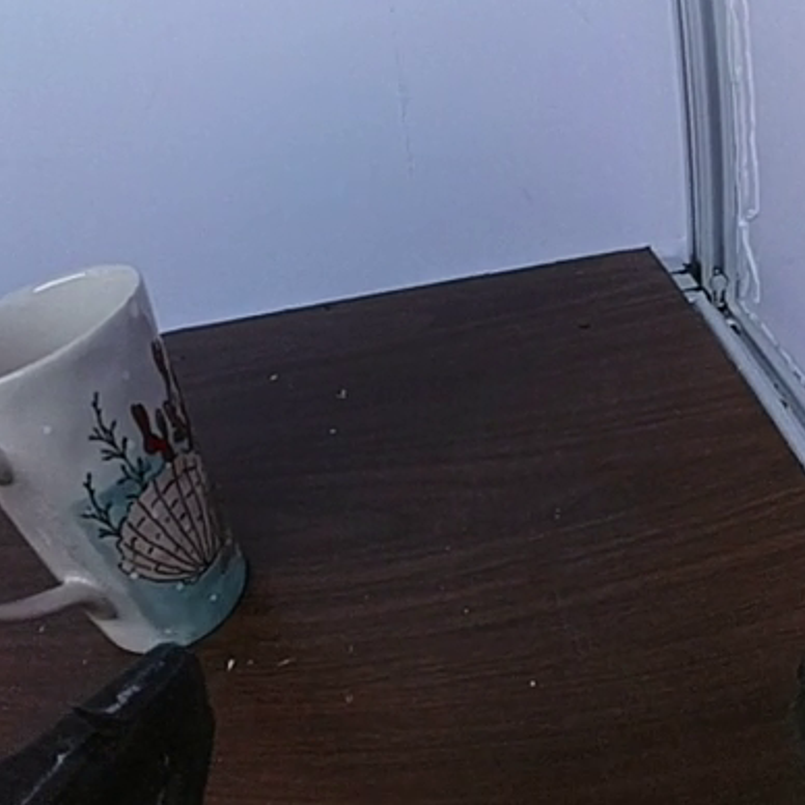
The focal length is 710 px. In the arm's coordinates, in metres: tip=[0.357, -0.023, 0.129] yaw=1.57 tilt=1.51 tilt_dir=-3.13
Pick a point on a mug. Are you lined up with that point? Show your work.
Mug: pixel (54, 393)
Spot straight below the gripper: below the picture
Error right in the picture ~ -0.134 m
Error up in the picture ~ 0.096 m
Picture right, in the arm's axes = (cos(yaw), sin(yaw)) = (cos(1.57), sin(1.57)) = (0.001, 1.000)
Picture up, in the arm's axes = (-sin(yaw), cos(yaw)) = (-1.000, 0.001)
Move = error right * picture right + error up * picture up = -0.134 * (0.001, 1.000) + 0.096 * (-1.000, 0.001) = (-0.096, -0.134) m
New position = tip + move = (0.357, -0.023) + (-0.096, -0.134) = (0.261, -0.157) m
Distance to move = sqrt((-0.096)**2 + (-0.134)**2) = 0.165 m
Lined up (within 0.02 m)? 0.165 >= 0.02, so no
